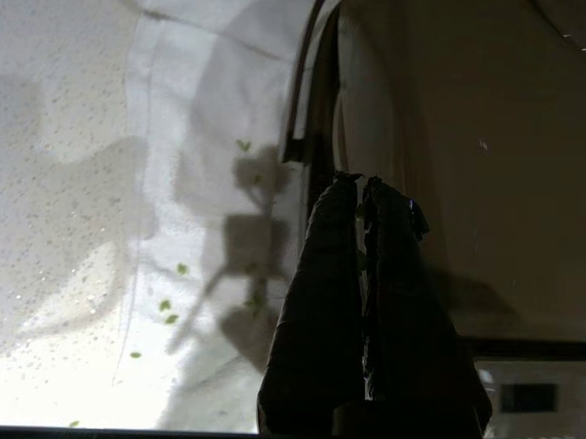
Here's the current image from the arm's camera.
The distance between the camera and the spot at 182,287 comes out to 384 mm.
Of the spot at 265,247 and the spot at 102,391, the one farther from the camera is the spot at 265,247.
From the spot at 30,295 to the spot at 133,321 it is 83 mm.
